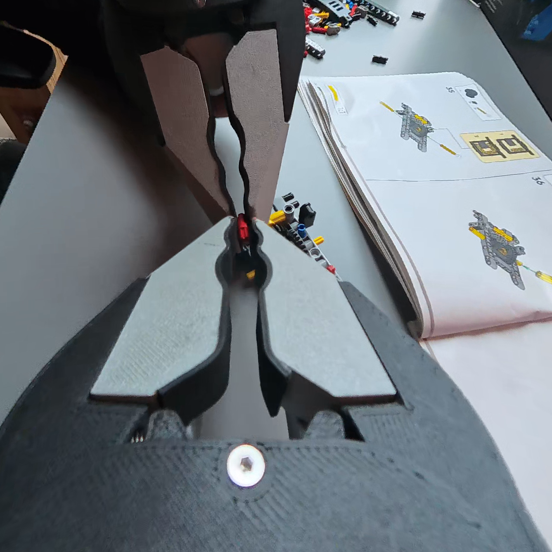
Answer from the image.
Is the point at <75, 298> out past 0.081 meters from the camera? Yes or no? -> Yes
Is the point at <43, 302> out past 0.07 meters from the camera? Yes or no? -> Yes
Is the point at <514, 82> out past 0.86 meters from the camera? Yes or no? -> No
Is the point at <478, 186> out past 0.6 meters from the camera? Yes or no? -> No
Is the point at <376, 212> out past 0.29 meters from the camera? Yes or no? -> No
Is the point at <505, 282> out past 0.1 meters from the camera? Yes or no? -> Yes
